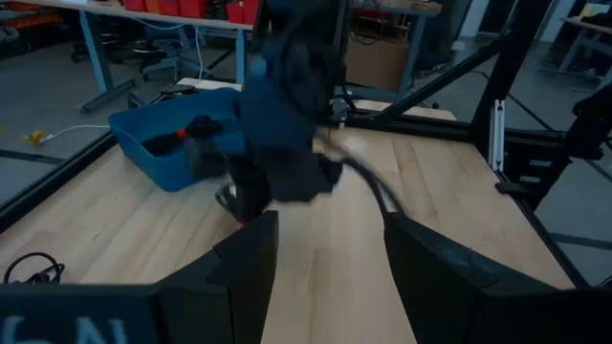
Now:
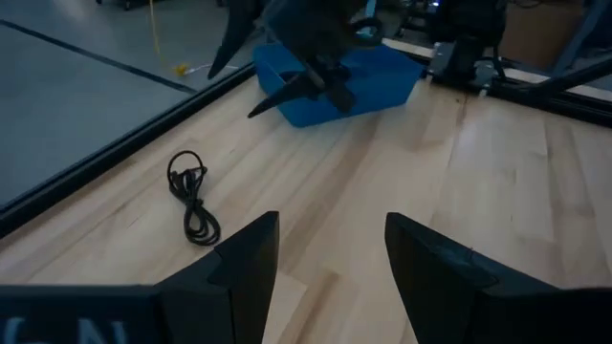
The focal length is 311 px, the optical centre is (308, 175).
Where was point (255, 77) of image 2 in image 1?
[118, 146]
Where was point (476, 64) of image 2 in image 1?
[331, 102]
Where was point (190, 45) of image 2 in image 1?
[44, 108]
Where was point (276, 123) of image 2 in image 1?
[146, 194]
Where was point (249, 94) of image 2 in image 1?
[113, 165]
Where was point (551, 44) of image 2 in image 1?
[393, 70]
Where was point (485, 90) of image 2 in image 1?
[342, 122]
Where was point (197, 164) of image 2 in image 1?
[49, 264]
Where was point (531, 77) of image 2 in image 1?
[376, 106]
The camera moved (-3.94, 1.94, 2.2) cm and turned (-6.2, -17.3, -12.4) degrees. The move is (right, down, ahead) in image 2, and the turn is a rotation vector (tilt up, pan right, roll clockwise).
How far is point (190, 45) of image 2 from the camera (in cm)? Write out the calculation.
Match in image 1: (44, 108)
Lens distortion: small
With the camera's turn undone = (44, 108) rotated by (6.2, 17.3, 12.4) degrees = (189, 48)
Disparity in y = 48 - 45 = 3 px, too small to triangulate
Estimated depth ≈ 295.4 cm
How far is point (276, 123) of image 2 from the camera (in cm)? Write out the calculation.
Match in image 1: (146, 194)
Lens distortion: small
With the camera's turn undone = (146, 194) rotated by (6.2, 17.3, 12.4) degrees = (254, 138)
Disparity in x = 254 - 276 = -22 px
Pixels from centre = 254 - 308 = -54 px
Depth = (focal length × move right - pixels from centre × move ahead) / disparity = (311 × (-3.94) - (-54) × 2.2) / (-22) = (-1225.34 - (-118.8)) / (-22) = -1106.54 / (-22) = 50.3 cm
